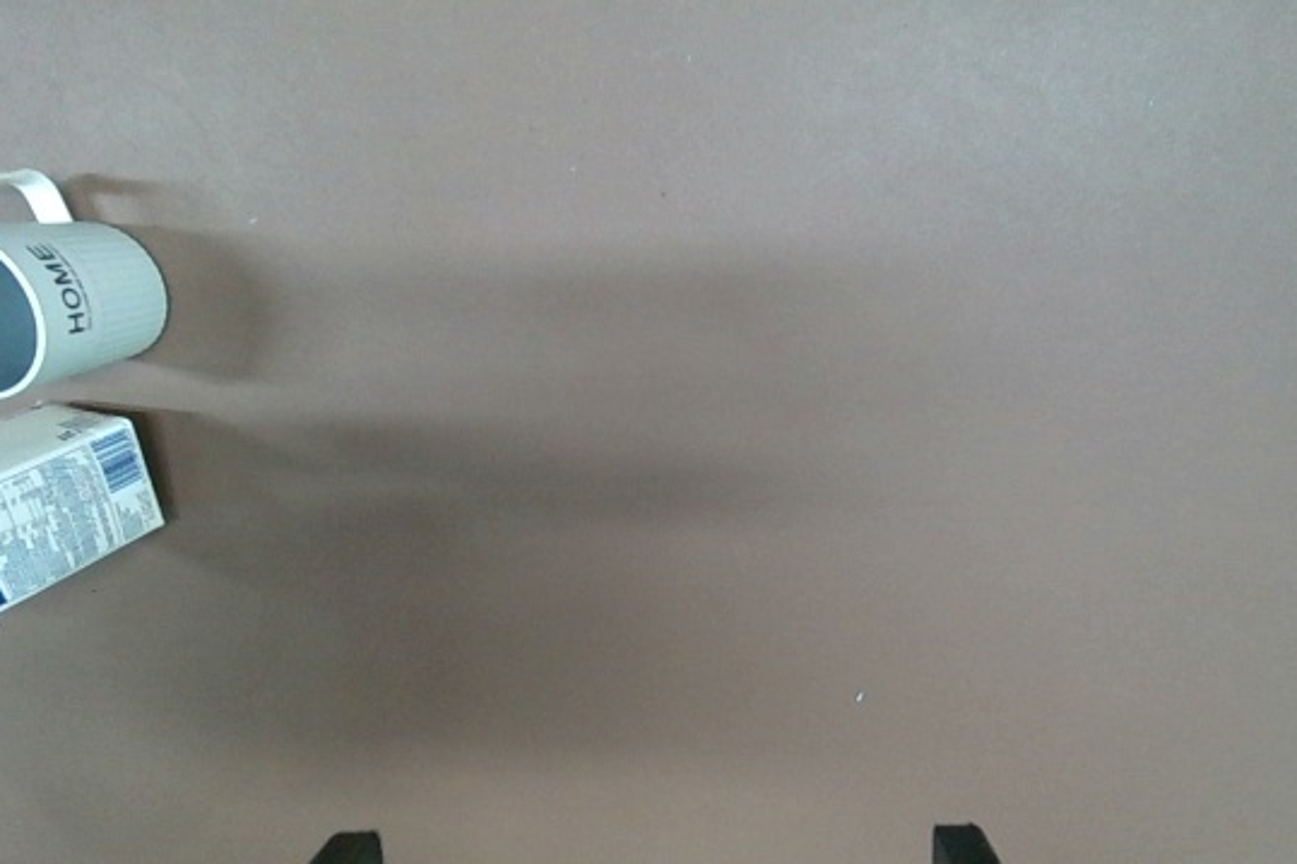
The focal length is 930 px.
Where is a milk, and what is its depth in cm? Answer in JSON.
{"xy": [34, 535], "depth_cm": 47.5}
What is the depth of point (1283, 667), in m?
0.533
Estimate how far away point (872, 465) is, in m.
0.519
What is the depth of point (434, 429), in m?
0.539
